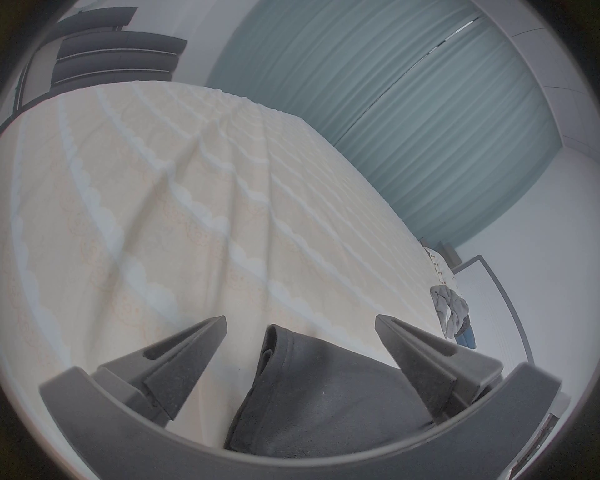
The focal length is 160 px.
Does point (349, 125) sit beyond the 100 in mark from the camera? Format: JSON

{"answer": false}

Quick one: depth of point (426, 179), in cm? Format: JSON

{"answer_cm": 117.1}

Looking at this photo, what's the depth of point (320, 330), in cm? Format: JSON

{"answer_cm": 14.7}

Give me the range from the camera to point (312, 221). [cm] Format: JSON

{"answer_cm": 24.9}

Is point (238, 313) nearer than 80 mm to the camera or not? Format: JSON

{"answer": false}

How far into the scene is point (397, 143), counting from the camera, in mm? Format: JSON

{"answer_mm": 1118}

